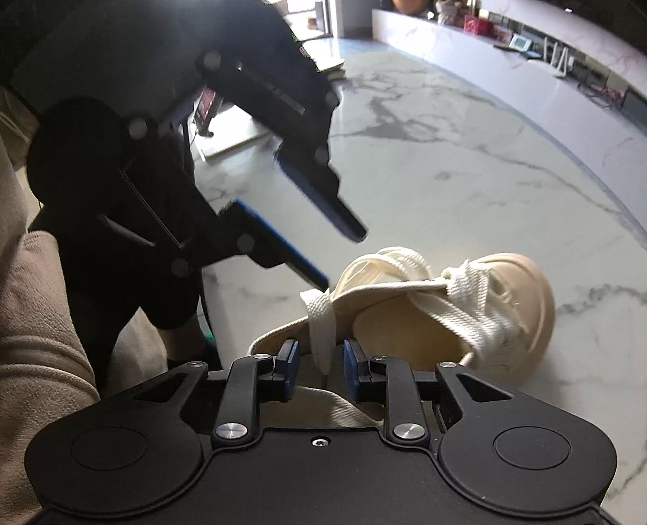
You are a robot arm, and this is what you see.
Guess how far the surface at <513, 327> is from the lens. Around 15.3 cm.
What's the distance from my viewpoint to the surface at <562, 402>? Around 17.7 cm.
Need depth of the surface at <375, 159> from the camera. Around 35.7 cm.
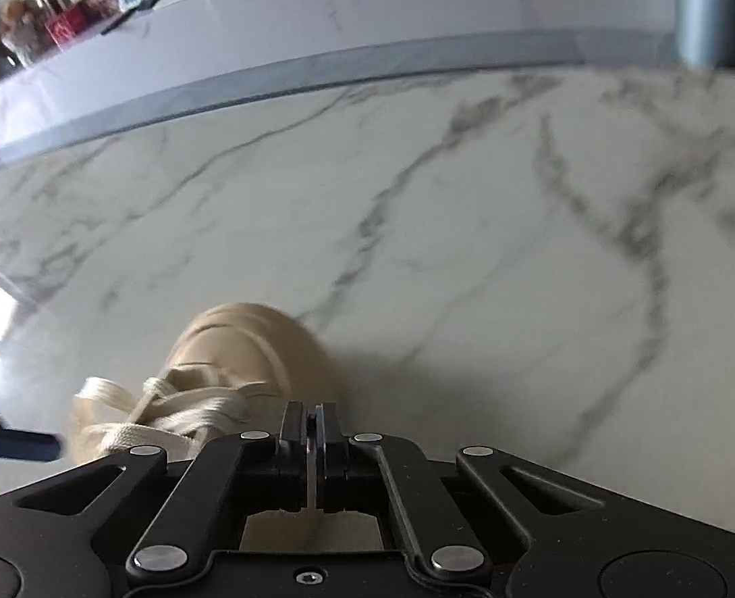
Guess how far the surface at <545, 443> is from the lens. Around 24.6 cm.
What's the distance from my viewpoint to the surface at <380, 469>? Around 9.5 cm.
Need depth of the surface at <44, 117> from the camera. Around 171.8 cm.
